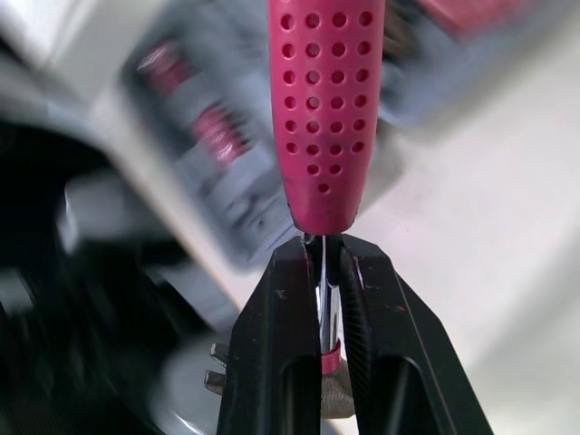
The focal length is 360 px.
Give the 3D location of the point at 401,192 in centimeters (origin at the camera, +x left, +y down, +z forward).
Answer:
(-5.8, -1.4, 18.8)

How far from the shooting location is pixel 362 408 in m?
0.065

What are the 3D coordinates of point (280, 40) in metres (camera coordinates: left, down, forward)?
(0.002, -0.033, 0.065)

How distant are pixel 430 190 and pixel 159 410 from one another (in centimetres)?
29.9

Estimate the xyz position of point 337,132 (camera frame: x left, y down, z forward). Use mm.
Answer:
(-9, -17, 71)

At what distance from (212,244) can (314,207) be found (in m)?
0.186

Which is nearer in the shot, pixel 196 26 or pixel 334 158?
pixel 334 158

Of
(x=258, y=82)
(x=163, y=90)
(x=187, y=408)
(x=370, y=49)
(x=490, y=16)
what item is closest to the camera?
(x=370, y=49)

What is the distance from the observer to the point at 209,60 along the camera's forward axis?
9.68 inches

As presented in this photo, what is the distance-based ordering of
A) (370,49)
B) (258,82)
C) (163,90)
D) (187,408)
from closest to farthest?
(370,49), (258,82), (163,90), (187,408)

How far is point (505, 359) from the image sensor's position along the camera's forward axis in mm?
167

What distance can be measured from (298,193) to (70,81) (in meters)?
0.377

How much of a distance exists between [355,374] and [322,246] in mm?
31

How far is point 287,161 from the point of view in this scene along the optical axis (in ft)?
0.259

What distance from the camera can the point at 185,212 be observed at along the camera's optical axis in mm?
271

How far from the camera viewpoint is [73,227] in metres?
0.376

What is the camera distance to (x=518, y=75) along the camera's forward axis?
162 millimetres

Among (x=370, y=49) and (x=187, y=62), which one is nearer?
(x=370, y=49)

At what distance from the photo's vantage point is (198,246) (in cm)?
26.5

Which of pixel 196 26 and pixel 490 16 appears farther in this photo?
pixel 196 26

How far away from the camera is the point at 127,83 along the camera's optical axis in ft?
0.920

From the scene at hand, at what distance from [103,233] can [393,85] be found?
340mm

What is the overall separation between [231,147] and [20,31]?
0.360 metres
